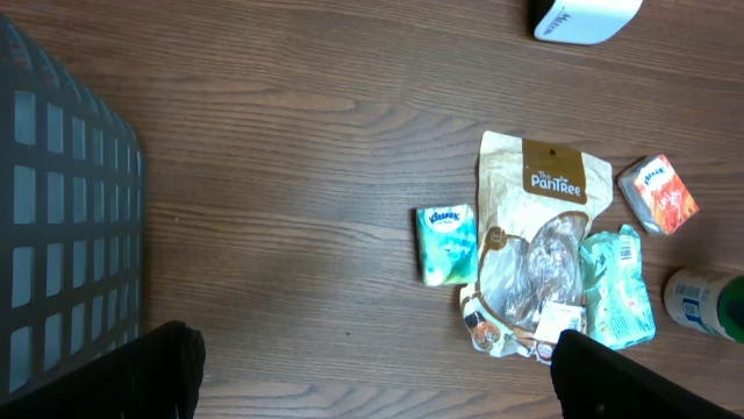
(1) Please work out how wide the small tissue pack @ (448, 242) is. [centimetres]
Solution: 5 cm
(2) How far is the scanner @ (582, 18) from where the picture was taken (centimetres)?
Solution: 37 cm
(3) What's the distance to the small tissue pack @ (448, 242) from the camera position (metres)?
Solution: 0.36 m
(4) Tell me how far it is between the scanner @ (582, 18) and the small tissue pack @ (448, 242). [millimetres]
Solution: 262 mm
